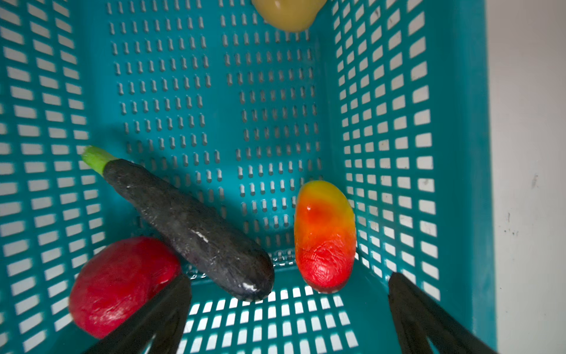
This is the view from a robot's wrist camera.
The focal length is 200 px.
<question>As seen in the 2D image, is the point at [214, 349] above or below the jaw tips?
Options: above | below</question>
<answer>below</answer>
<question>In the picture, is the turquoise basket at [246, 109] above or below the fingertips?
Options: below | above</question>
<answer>above</answer>
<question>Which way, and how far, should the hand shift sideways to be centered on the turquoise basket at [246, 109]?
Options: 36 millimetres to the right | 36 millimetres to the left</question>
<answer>36 millimetres to the left</answer>
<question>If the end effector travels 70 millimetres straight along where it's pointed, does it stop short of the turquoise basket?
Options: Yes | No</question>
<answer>Yes</answer>
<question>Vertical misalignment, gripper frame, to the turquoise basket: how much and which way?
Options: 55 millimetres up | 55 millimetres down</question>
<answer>55 millimetres up</answer>
